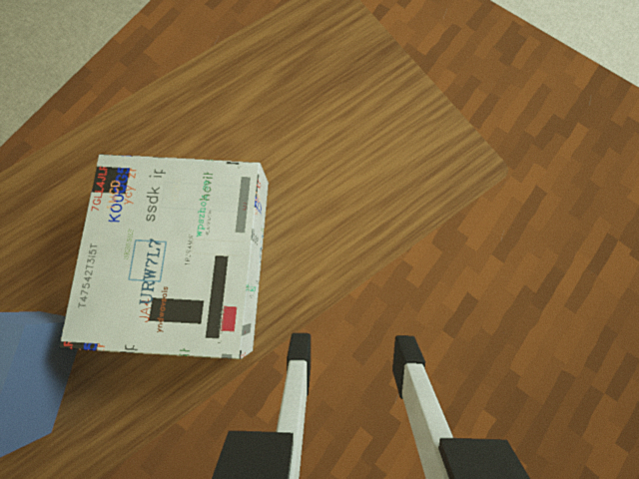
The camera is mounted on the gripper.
Operator: Tell me which of the box at (169, 258) and point (66, 63) is more distant from the lens.
Robot: point (66, 63)
Operator: need distance the box at (169, 258) to the block at (31, 376)
Robot: 122 millimetres
Operator: what depth is the block at (31, 376) at
Robot: 225 millimetres
Operator: depth from camera for point (269, 402)
Robot: 258 millimetres
Operator: Looking at this photo, would you say point (69, 420) is nearer to the camera than point (574, 73)? True or false?
Robot: true
